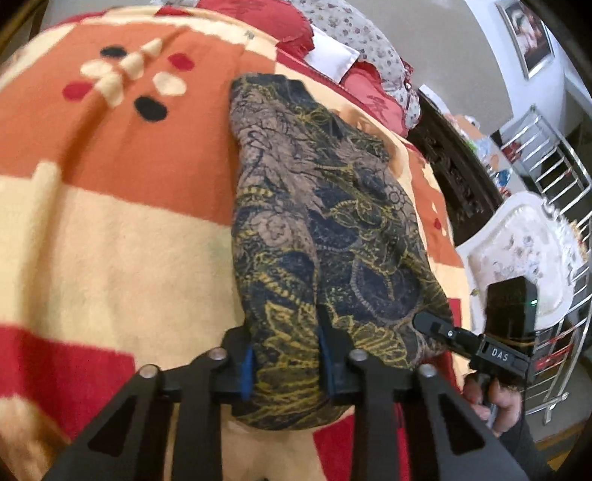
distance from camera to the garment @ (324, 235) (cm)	15.5
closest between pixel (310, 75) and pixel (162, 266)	pixel (162, 266)
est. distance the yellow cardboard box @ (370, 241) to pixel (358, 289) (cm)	not in frame
